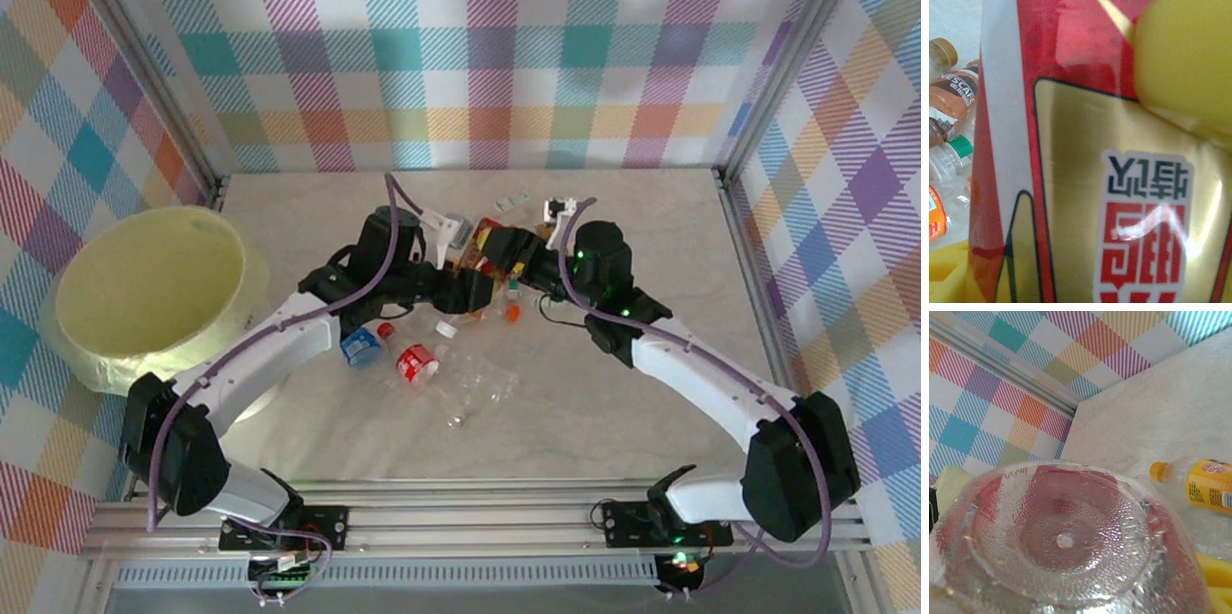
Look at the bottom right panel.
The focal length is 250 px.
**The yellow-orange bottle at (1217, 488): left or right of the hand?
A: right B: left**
A

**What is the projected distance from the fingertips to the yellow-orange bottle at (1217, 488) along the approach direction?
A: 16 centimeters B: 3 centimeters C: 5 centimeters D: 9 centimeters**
A

